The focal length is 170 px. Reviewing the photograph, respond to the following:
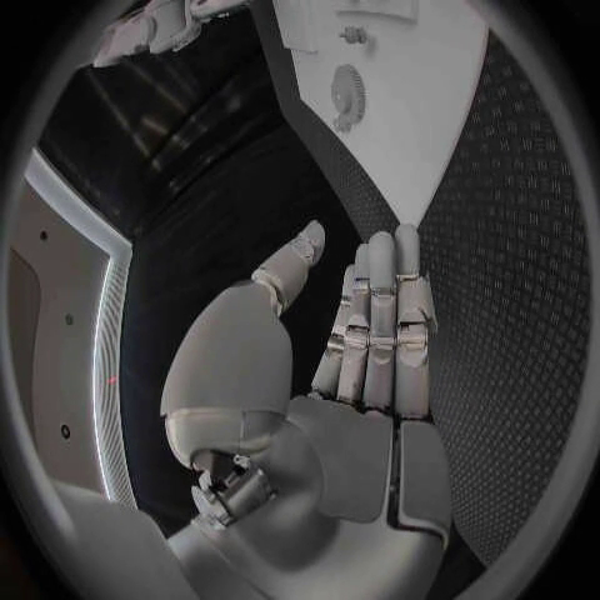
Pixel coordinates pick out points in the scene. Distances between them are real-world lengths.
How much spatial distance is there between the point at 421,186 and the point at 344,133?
0.145m

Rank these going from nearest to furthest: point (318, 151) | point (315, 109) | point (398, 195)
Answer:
point (398, 195)
point (315, 109)
point (318, 151)

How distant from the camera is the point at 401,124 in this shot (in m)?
0.105

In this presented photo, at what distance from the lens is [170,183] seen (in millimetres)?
1234

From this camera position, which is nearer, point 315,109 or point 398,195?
point 398,195

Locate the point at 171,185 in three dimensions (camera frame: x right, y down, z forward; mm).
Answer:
(-1319, -925, 1273)

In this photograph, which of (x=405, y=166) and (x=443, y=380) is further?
(x=443, y=380)

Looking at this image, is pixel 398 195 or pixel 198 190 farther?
pixel 198 190

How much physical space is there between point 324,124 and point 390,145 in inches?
6.73

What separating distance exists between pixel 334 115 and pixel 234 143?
1661mm

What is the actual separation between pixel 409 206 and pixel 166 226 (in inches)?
61.82

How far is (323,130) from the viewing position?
0.256 meters

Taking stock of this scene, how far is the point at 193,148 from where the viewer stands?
45.52 inches

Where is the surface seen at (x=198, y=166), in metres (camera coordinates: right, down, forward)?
(-1.039, -1.059, 1.311)

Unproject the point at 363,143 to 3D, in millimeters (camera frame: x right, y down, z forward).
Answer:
(74, -156, 171)

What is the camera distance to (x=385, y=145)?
13.8 cm

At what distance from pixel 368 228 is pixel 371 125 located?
144mm

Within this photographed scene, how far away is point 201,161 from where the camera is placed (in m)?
1.291

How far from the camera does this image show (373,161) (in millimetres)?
171

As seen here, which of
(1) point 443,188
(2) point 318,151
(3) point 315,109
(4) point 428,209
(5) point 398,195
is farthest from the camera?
(2) point 318,151

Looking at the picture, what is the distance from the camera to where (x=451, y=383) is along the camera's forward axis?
0.147 m

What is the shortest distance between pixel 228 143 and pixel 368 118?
68.01 inches

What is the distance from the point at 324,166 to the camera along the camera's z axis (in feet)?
1.111
